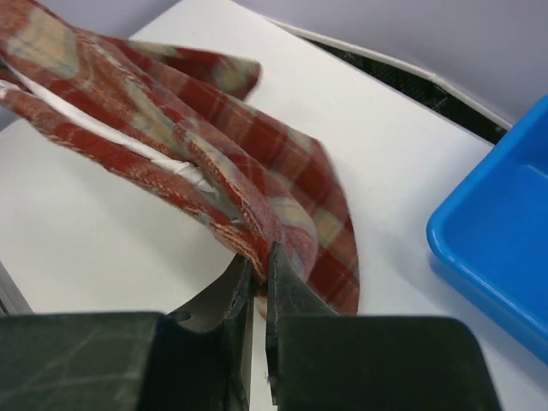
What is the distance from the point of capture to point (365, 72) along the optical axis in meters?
0.694

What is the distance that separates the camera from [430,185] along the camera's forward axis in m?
0.555

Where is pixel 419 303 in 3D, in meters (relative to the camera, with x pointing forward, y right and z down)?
(0.471, 0.209, 0.135)

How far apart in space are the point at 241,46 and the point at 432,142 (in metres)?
0.447

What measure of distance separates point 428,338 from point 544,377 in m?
0.555

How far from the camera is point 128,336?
0.106ft

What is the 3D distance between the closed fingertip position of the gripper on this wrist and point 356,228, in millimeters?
403

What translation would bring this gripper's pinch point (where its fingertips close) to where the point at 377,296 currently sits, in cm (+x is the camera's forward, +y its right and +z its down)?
(32.9, 15.6, 10.8)

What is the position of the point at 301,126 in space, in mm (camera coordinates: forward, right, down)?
(625, 56, -150)

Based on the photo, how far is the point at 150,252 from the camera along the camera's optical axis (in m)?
0.532

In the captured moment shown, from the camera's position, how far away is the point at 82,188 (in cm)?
59.1

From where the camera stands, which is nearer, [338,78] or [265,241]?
[265,241]

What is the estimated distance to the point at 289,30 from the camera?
0.764 meters

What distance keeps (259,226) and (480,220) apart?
52.2cm

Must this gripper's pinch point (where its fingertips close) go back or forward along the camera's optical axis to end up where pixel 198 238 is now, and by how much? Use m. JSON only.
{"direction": "forward", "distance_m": 0.385}

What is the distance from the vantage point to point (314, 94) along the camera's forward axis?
660mm

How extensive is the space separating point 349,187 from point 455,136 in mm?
224

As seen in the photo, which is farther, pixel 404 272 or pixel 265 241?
pixel 404 272

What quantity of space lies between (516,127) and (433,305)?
27.9 centimetres

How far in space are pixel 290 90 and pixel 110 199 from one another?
1.292ft

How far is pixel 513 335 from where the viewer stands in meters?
0.435

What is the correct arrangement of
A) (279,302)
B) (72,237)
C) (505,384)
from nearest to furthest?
(279,302) < (505,384) < (72,237)

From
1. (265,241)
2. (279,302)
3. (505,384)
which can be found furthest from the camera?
(505,384)

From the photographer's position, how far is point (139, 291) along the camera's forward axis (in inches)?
19.94

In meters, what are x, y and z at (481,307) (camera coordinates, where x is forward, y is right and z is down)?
(0.449, 0.285, 0.135)

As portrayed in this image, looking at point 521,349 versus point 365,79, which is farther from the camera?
point 365,79

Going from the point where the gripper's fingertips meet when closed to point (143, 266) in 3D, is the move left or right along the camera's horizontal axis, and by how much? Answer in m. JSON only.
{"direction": "left", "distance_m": 0.193}
